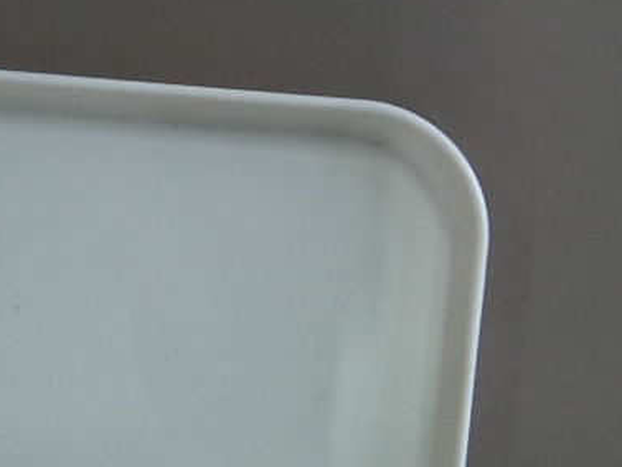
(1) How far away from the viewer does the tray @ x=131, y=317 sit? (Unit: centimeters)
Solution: 21
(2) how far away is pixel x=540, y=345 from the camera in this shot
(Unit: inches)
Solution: 9
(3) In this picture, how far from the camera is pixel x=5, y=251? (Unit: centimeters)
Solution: 20
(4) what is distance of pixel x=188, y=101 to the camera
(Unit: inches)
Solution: 8
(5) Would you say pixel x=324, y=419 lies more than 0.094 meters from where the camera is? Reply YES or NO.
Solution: YES.
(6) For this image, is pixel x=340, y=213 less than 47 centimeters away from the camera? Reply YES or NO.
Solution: YES.
